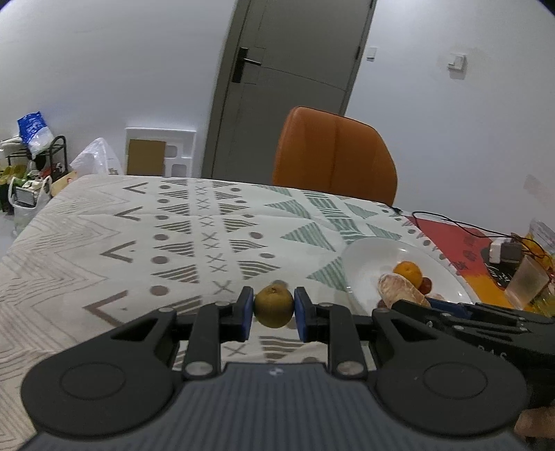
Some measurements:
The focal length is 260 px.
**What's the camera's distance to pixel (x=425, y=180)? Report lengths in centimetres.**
Approximately 103.0 cm

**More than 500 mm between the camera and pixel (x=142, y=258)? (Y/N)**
N

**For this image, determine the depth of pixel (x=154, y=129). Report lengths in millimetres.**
Approximately 1375 mm

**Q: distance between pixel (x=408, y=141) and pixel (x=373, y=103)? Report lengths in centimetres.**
Approximately 40.7 cm

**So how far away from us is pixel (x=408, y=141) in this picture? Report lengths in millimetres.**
Approximately 1124 mm

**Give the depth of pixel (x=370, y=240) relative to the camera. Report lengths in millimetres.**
Approximately 341 mm

